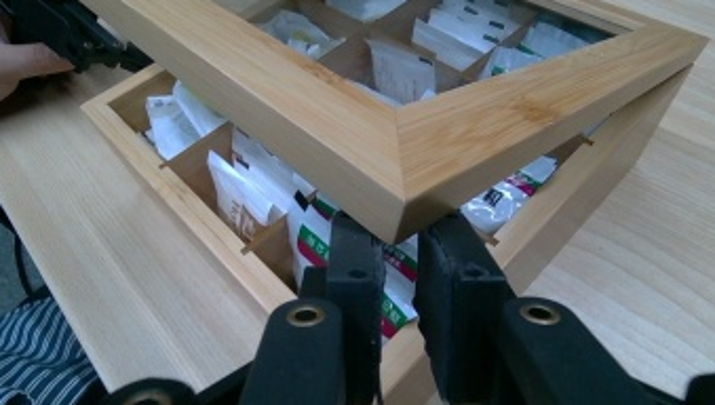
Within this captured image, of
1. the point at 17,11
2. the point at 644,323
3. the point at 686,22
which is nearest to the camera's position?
the point at 644,323

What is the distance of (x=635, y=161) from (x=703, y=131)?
0.196 ft

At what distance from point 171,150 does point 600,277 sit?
23.7cm

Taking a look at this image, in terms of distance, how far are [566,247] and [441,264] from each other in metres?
0.20

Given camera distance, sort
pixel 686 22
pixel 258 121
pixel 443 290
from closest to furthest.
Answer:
1. pixel 443 290
2. pixel 258 121
3. pixel 686 22

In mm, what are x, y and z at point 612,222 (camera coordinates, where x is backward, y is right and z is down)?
(-259, 145, 11)

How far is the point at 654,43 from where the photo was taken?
0.671 feet

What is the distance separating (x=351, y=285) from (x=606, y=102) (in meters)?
0.13

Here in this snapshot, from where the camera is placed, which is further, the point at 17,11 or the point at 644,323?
the point at 17,11

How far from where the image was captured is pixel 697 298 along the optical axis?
0.23 m

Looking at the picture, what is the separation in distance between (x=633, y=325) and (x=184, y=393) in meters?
0.23

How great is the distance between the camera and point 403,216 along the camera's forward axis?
0.275ft

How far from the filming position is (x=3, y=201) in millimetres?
315

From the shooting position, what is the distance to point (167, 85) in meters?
0.27

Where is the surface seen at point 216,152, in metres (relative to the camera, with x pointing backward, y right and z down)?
(-0.232, -0.071, -0.025)

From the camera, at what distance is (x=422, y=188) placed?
8.4 cm

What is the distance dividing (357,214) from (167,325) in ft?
0.65

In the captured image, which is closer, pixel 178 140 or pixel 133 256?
pixel 178 140

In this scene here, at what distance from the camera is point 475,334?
0.07 m

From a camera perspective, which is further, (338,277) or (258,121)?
(258,121)

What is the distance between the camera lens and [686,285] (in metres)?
0.23

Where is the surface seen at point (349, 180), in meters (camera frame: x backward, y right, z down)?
(-0.090, -0.002, -0.004)

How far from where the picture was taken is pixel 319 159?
3.73 inches
